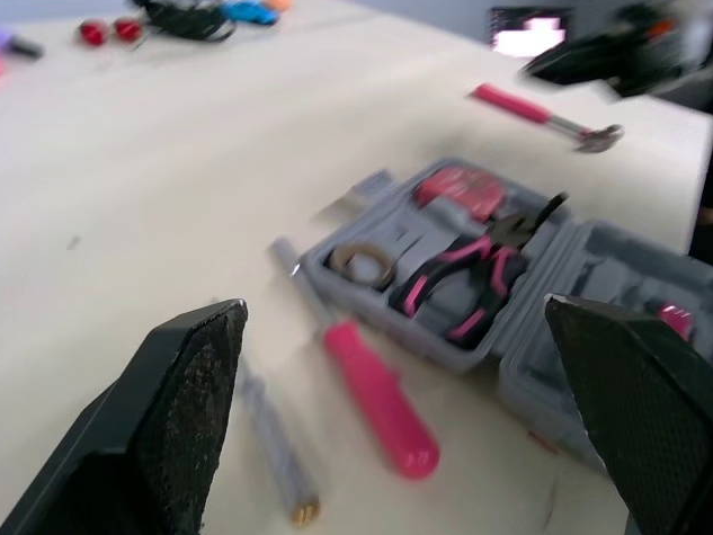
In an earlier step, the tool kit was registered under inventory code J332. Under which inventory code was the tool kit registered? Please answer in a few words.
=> Inventory code J332.
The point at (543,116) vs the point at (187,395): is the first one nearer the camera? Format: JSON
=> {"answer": false}
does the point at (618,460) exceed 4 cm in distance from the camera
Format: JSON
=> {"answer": true}
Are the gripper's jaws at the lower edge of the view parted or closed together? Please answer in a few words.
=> Parted; the gripper is open.
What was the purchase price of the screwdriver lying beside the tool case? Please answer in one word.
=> Unknown
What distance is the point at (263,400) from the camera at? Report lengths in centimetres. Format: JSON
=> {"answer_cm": 20.7}
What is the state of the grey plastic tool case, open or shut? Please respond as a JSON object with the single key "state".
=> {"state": "open"}
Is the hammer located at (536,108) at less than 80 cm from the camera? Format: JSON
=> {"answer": true}
